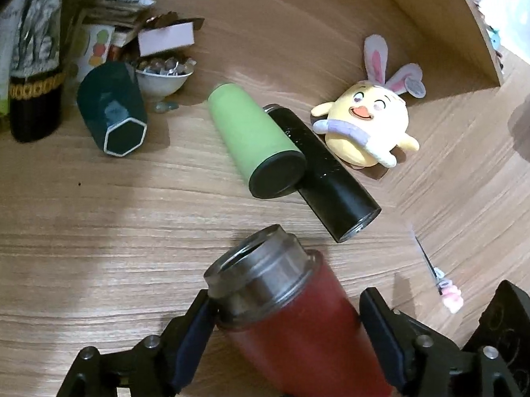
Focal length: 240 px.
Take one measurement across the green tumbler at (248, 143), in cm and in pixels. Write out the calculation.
Actual size ≈ 6.1 cm
Endpoints: (229, 154), (279, 126)
Apparent size = √((279 - 229)² + (154 - 126)²) = 57 px
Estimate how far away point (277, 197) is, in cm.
27.7
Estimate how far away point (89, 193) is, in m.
0.15
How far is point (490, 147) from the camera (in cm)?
30.5
